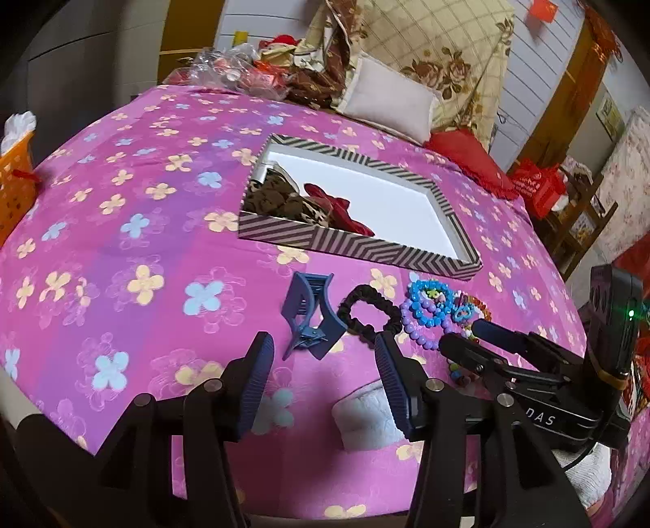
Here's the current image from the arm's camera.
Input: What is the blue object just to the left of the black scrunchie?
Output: It is a blue hair claw clip.
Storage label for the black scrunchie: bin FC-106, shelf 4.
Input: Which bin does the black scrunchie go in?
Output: The black scrunchie goes in bin FC-106.
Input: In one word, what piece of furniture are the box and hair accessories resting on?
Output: Bed
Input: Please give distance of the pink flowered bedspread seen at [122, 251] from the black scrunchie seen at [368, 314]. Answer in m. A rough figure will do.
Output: 0.27
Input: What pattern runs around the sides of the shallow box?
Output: The sides of the box have a pattern of light and dark stripes.
